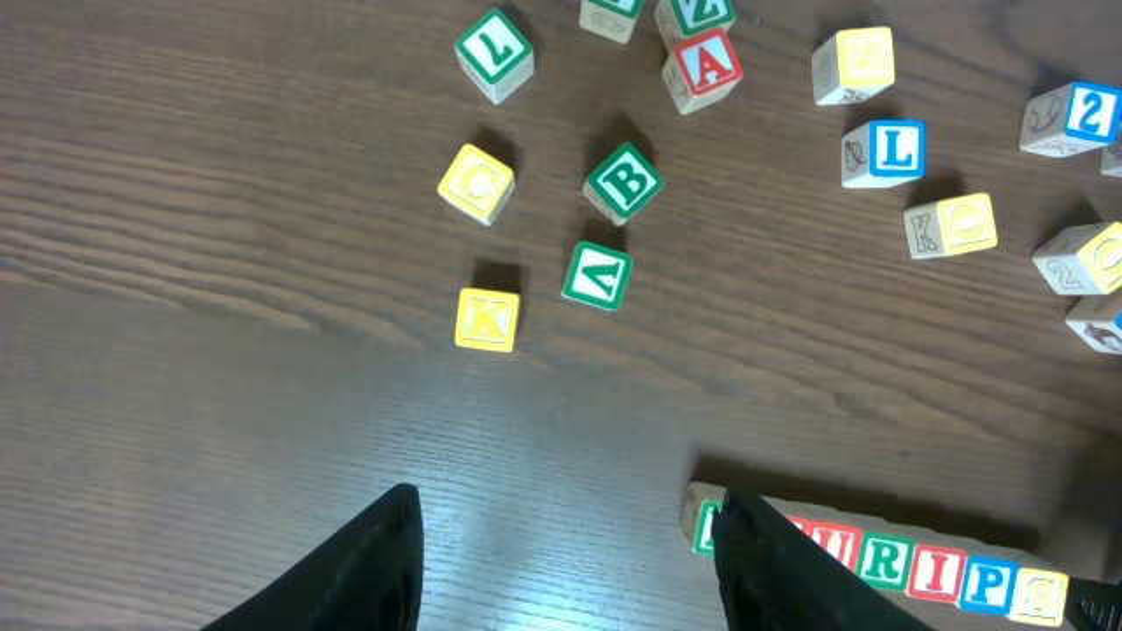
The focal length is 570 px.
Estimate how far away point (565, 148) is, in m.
0.323
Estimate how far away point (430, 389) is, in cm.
32.4
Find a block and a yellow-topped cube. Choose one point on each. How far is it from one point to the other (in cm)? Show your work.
Block: pixel (493, 46), depth ≈ 29.0 cm
Yellow-topped cube: pixel (477, 184), depth ≈ 29.3 cm
Difference in the image plane ≈ 7.1 cm
Depth difference = 29.3 - 29.0 = 0.3 cm
Distance = √(difference in the image plane² + depth difference²) = √(7.1² + 0.3²) = 7.1 cm
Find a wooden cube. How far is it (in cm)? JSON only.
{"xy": [851, 60], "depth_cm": 29.7}
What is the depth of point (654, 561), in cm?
33.3
